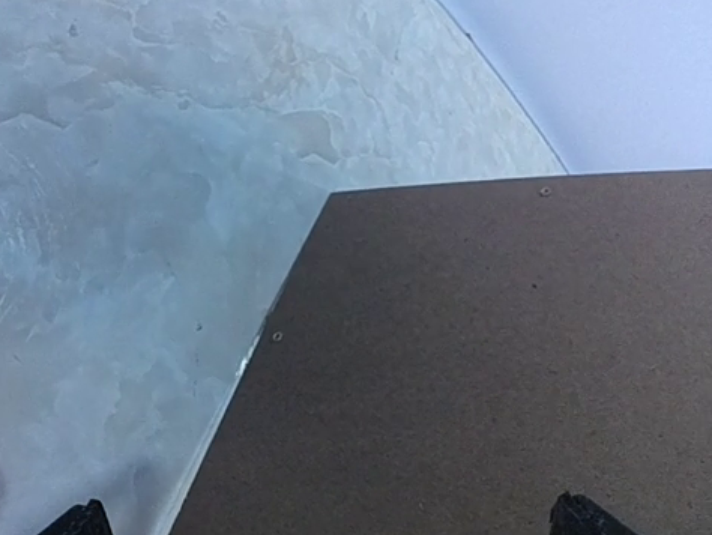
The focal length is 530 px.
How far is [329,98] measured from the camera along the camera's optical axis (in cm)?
28.6

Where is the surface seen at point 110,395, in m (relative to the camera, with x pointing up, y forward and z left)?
(-0.048, 0.179, 0.091)

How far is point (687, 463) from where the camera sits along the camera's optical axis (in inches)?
4.62

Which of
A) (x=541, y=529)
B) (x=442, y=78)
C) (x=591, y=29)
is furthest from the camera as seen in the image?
(x=591, y=29)

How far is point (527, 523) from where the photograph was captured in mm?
131

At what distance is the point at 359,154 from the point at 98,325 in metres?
0.181

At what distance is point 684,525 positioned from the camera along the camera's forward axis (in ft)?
0.346

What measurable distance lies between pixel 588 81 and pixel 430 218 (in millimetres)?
384

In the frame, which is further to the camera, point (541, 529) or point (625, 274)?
point (625, 274)

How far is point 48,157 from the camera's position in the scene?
0.545ft

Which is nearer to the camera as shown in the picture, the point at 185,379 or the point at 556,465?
the point at 556,465

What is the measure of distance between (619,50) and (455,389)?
0.435 m

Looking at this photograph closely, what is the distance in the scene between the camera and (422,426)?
171 millimetres

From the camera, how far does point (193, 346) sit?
0.209 metres

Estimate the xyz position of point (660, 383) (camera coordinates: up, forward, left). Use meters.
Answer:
(-0.034, 0.138, -0.091)

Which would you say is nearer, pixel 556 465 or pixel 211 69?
pixel 556 465

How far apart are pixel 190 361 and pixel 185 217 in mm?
60

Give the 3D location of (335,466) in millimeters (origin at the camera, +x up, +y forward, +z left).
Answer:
(-69, 175, 6)

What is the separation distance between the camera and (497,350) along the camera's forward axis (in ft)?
0.580

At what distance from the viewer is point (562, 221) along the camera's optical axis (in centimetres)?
20.4

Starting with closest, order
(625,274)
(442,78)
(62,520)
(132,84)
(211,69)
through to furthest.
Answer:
(62,520) < (625,274) < (132,84) < (211,69) < (442,78)

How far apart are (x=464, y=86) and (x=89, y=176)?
0.326 m

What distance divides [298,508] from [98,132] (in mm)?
157
